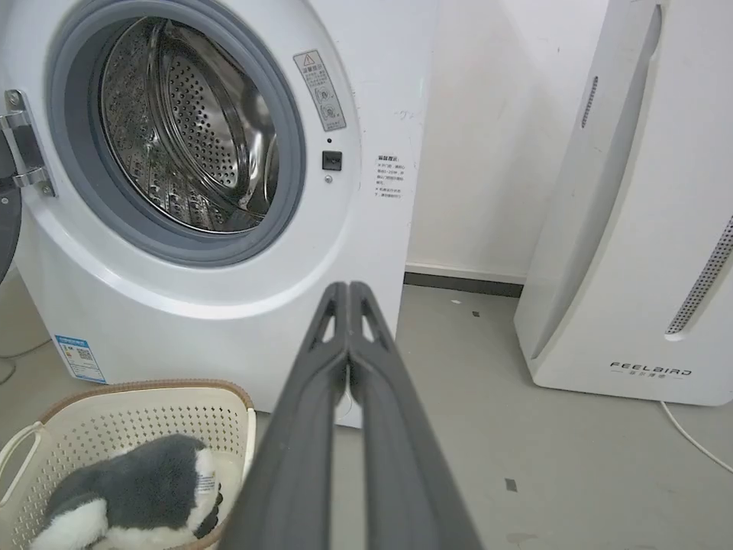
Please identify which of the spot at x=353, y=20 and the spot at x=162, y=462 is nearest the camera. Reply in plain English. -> The spot at x=353, y=20 is closer.
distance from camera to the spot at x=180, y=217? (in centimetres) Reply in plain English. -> Around 63.7 cm.
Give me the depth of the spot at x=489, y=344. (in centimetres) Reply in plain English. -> Approximately 89.9 cm.
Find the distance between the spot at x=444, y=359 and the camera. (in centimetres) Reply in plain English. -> It's roughly 85.1 cm from the lens.
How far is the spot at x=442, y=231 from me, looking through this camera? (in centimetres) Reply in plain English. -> That's 97.8 cm.
